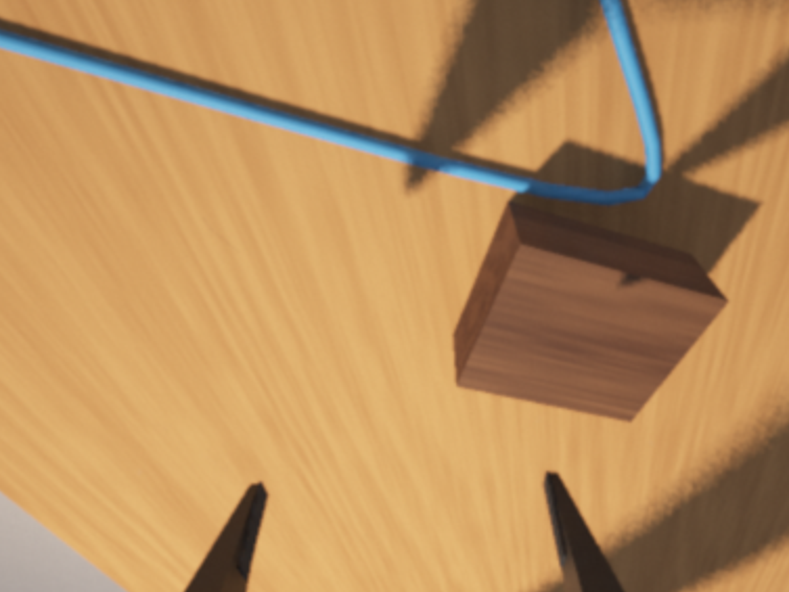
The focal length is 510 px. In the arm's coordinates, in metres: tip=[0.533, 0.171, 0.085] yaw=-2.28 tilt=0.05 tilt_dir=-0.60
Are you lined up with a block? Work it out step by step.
Block: at (578, 314)
Where the gripper would land: (411, 309)
Offset right in the image ~ 0.056 m
Offset up in the image ~ 0.016 m
Image right, in the arm's axes = (cos(yaw), sin(yaw)) = (cos(-2.28), sin(-2.28)) = (-0.651, -0.759)
Image up, in the arm's axes = (-sin(yaw), cos(yaw)) = (0.759, -0.651)
Move = offset right * image right + offset up * image up = 0.056 * (-0.651, -0.759) + 0.016 * (0.759, -0.651) = (-0.024, -0.053) m
New position = tip + move = (0.533, 0.171) + (-0.024, -0.053) = (0.509, 0.118) m
Distance to move = sqrt((-0.024)**2 + (-0.053)**2) = 0.058 m
Lined up (within 0.02 m)? 0.058 >= 0.02, so no
